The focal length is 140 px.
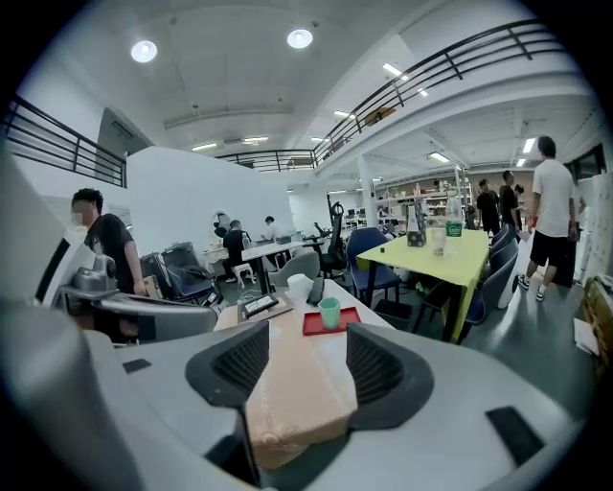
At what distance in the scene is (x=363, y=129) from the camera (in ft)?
9.615

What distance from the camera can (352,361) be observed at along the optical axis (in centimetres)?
9.4

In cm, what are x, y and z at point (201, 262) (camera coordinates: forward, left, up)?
(250.5, 210.1, -22.3)

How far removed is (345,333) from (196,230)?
3.116m

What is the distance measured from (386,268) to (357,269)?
0.278 metres

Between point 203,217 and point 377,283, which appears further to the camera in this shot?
point 203,217

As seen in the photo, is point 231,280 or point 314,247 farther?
point 231,280

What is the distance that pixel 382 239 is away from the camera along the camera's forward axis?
1.293 metres

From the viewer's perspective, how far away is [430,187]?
2295mm

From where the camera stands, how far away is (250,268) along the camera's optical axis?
96.17 inches

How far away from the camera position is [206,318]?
108 mm

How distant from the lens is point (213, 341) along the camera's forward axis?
0.061 metres

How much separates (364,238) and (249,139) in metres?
5.900

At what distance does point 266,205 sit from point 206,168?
1.510 m

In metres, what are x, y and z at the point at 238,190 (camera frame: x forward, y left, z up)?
(2.797, 1.483, 1.302)

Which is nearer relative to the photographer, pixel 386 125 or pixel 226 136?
pixel 386 125

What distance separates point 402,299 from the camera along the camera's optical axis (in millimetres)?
1347

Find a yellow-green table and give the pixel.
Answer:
(450, 251)
